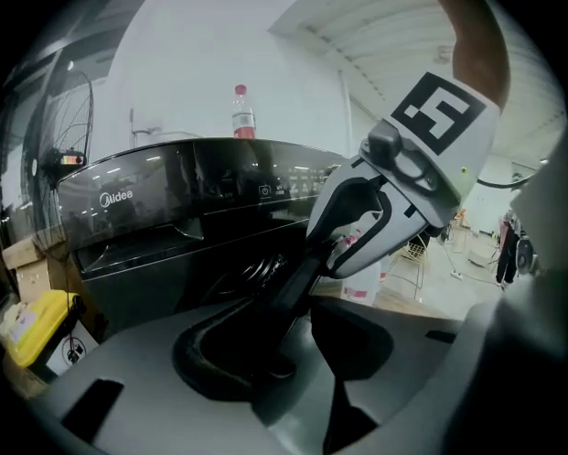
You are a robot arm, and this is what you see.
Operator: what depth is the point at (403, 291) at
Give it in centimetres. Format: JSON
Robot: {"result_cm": 112}
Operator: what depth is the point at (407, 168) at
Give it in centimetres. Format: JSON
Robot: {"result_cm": 9}
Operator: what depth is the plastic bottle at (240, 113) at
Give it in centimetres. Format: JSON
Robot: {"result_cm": 30}
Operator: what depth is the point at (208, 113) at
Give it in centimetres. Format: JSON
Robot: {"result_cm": 67}
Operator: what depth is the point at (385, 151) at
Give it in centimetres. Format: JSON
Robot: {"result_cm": 10}
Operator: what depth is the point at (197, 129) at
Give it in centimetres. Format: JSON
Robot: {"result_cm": 67}
